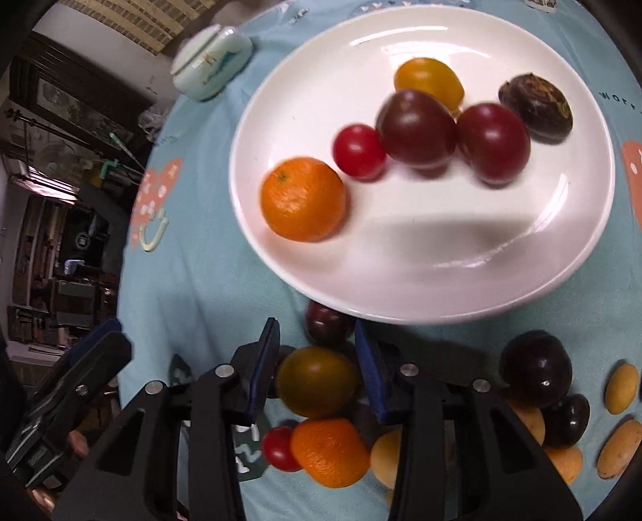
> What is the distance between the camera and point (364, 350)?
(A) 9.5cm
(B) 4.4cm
(A)
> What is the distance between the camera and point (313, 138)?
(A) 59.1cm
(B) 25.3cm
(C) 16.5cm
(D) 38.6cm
(C)
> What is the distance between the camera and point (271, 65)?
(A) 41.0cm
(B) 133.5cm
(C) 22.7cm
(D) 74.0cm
(C)
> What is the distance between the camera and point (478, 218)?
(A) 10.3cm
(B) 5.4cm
(A)
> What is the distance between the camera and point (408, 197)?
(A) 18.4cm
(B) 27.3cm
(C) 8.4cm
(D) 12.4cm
(D)
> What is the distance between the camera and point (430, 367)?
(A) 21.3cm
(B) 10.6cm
(B)
